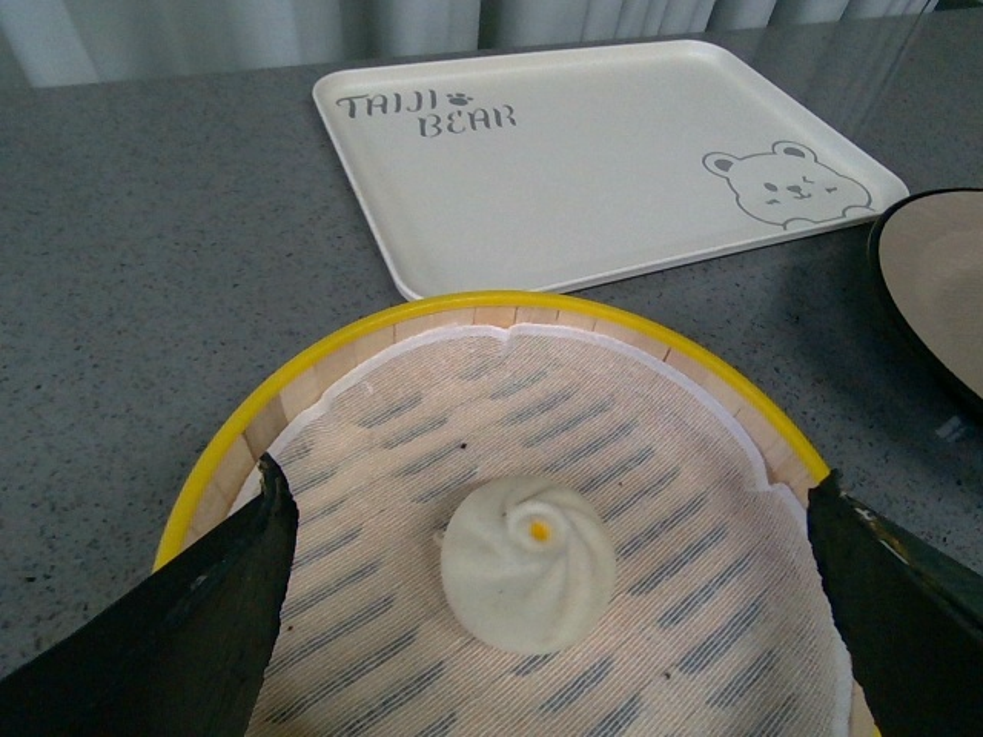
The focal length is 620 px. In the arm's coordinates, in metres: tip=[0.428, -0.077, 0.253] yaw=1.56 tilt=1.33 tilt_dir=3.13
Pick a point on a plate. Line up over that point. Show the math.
Plate: pixel (564, 169)
Going straight down, the gripper lands at: (508, 729)
Error right in the picture ~ 0.044 m
Error up in the picture ~ 0.352 m
Picture right, in the arm's axes = (cos(yaw), sin(yaw)) = (cos(1.56), sin(1.56)) = (0.011, 1.000)
Picture up, in the arm's axes = (-sin(yaw), cos(yaw)) = (-1.000, 0.011)
Move = error right * picture right + error up * picture up = 0.044 * (0.011, 1.000) + 0.352 * (-1.000, 0.011) = (-0.352, 0.048) m
New position = tip + move = (0.428, -0.077) + (-0.352, 0.048) = (0.076, -0.029) m
Length of the move = sqrt((-0.352)**2 + 0.048**2) = 0.355 m
Lined up before moving (within 0.02 m)? 0.355 >= 0.02, so no
